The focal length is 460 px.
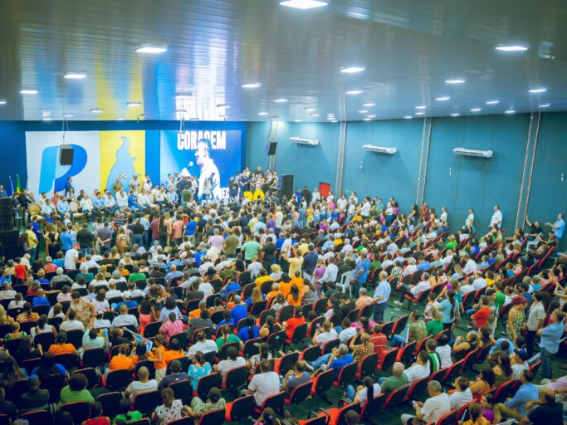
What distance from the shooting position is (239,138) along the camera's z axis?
27217 mm

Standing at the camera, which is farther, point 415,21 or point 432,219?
point 432,219

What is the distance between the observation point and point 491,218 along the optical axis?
1645 centimetres

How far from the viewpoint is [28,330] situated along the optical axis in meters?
7.30

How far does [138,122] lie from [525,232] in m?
18.0

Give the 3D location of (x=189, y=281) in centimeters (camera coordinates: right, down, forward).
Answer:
(-195, 144, 940)

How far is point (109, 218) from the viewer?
62.1 feet

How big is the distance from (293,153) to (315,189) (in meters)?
3.95

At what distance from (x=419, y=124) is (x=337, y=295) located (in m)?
12.7

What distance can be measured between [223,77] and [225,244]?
6659 mm

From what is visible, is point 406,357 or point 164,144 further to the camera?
point 164,144

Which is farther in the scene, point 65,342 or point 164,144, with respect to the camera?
point 164,144

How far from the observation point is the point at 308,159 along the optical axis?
25190 mm

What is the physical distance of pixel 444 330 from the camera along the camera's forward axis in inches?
309

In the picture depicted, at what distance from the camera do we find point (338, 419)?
546 centimetres

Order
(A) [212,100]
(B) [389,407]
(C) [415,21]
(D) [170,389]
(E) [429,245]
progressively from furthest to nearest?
(E) [429,245] > (A) [212,100] > (B) [389,407] > (D) [170,389] > (C) [415,21]

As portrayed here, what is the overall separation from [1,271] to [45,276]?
2.85ft

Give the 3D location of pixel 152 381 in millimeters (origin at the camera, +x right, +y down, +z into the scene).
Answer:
(-1650, 2124, 5686)

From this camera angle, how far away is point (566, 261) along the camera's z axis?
11286 millimetres

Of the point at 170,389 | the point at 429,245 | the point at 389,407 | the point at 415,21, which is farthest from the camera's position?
the point at 429,245

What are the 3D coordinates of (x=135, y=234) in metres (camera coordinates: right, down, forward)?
(-4.56, 0.68, 13.94)

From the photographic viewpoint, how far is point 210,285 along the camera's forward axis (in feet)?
30.3

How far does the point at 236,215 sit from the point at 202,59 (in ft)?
37.1
